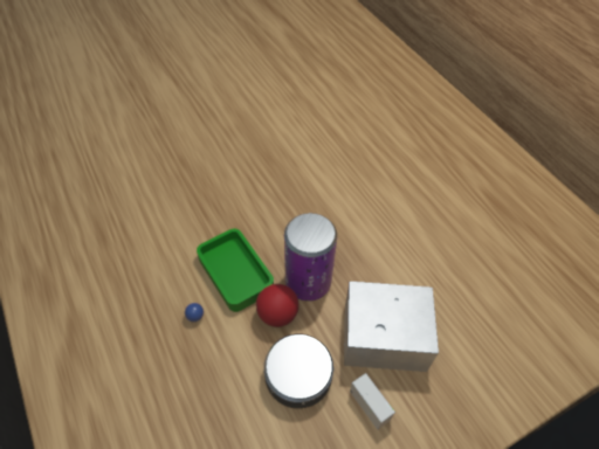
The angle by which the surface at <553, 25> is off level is 90 degrees.
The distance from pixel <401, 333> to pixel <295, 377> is 14 centimetres.
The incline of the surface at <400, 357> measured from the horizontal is 90 degrees.
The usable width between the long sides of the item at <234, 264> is 6 centimetres.
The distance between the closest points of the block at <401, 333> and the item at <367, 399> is 2 centimetres.
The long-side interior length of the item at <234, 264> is 10 centimetres.
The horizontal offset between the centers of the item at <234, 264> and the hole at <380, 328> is 22 centimetres.
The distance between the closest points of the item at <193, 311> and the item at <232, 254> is 3 centimetres.
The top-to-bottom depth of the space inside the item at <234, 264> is 2 centimetres.
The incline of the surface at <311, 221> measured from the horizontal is 0 degrees.
